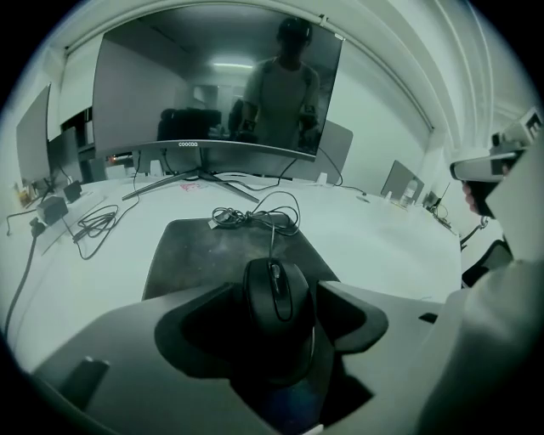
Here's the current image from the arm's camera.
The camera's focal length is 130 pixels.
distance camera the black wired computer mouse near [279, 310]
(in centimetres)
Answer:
8.6 cm
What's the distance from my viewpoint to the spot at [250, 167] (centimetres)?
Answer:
41.4 cm
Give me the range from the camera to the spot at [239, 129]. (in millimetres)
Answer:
241 mm
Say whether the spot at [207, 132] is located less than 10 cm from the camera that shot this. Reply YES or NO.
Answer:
NO
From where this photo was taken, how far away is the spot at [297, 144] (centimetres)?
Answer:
28.6 cm
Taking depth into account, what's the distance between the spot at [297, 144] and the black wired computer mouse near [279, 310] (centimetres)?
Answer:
32.6 cm
